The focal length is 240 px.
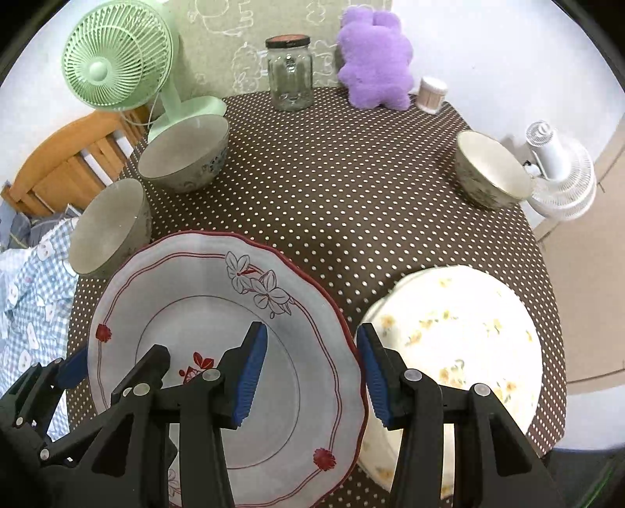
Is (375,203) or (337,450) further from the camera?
(375,203)

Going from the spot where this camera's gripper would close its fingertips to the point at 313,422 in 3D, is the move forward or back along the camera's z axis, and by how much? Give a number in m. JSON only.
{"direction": "back", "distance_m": 0.025}

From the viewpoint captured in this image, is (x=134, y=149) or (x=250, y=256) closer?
(x=250, y=256)

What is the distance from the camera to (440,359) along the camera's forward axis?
0.552 ft

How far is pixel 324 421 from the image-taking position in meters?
0.10

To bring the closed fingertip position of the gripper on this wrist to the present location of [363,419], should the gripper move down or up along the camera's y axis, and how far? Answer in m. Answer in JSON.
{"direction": "down", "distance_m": 0.031}

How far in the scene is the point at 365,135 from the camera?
0.33 meters

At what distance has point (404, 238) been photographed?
24.8cm

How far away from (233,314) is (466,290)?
0.587 ft

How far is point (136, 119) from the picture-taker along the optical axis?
1.199 ft

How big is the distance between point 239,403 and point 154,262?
9.8cm

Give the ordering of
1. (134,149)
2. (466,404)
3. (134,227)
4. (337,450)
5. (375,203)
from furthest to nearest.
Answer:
(134,149) > (375,203) > (134,227) > (337,450) > (466,404)

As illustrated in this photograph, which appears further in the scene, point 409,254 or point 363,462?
point 409,254

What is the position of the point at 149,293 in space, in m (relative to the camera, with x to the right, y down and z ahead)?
(-0.099, 0.016, 0.124)

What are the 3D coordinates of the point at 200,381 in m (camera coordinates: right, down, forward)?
(-0.038, 0.039, 0.070)

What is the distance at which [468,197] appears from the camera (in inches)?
10.88

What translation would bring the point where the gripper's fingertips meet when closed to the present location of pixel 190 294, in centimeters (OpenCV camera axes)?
(-7.3, -2.0, 0.2)

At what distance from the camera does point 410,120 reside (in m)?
0.35

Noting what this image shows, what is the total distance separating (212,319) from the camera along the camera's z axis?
0.13m

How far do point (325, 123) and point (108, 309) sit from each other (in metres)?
0.38

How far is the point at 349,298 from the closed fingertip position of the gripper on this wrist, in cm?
9.9

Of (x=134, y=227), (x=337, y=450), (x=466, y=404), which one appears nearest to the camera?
(x=466, y=404)

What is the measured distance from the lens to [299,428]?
0.11m

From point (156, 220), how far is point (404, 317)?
0.31 meters

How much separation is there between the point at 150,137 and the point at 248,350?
1.577ft

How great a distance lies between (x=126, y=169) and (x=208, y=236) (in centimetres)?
39.0

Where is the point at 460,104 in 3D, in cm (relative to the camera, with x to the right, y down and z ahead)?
(38.1, -41.3, 41.8)
